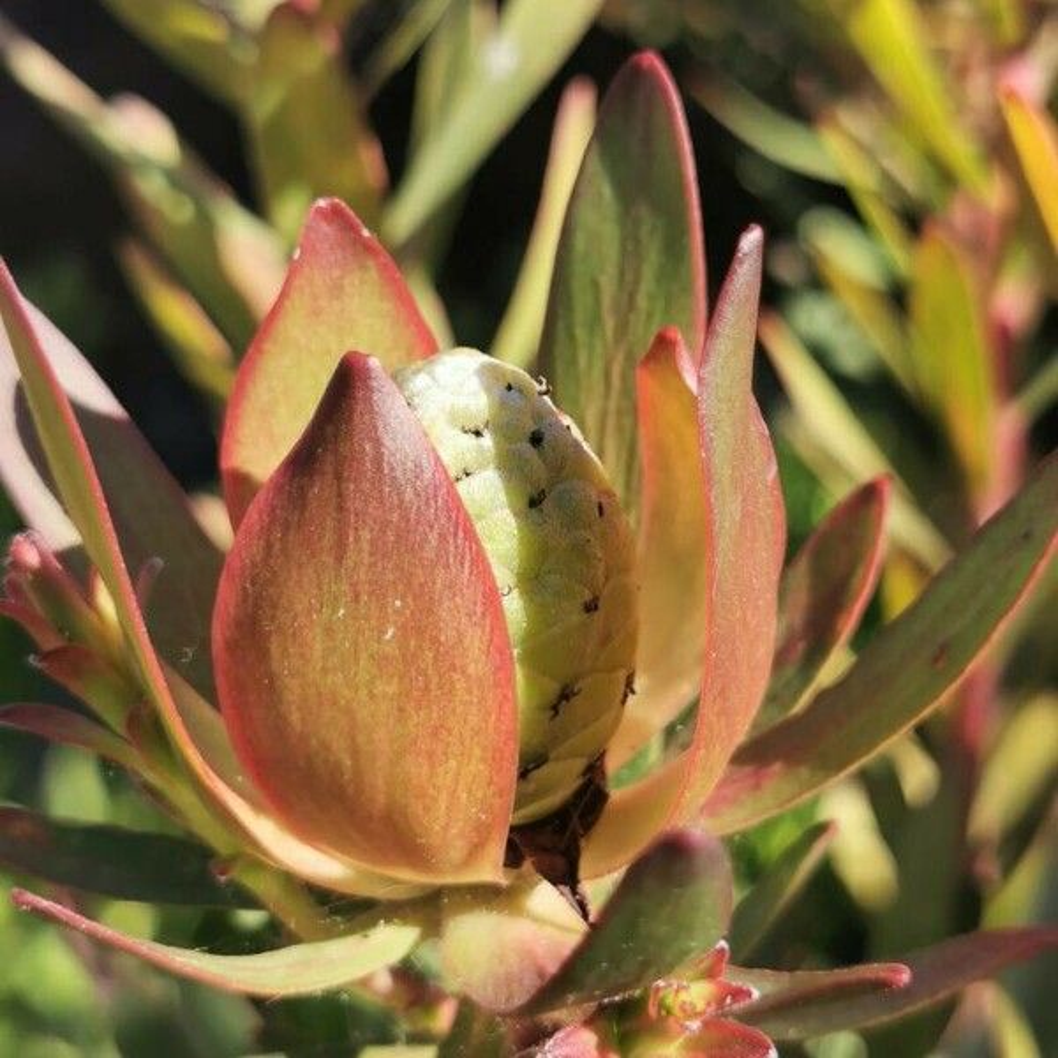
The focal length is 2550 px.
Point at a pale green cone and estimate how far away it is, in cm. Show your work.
Pixel: (538, 558)
Edges: (485, 357), (577, 787)
Size in the image = √((577 − 485)² + (787 − 357)²) = 440 px
Physical size ≈ 3.3 cm
Depth = focal length × physical size / size in the image = 2550 × 3.3 / 440 = 19.1 cm
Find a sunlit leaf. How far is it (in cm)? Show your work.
Pixel: (369, 648)
Edges: (341, 362), (408, 877)
Size in the image = √((408 − 341)² + (877 − 362)²) = 519 px
Physical size ≈ 3.5 cm
Depth = focal length × physical size / size in the image = 2550 × 3.5 / 519 = 17.2 cm
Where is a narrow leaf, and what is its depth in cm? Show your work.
Pixel: (727, 577)
Edges: (642, 847), (759, 233)
Size in the image = √((759 − 642)² + (847 − 233)²) = 625 px
Physical size ≈ 4.3 cm
Depth = focal length × physical size / size in the image = 2550 × 4.3 / 625 = 17.5 cm
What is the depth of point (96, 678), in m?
0.19
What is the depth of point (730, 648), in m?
0.17
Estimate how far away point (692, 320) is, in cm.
21.2
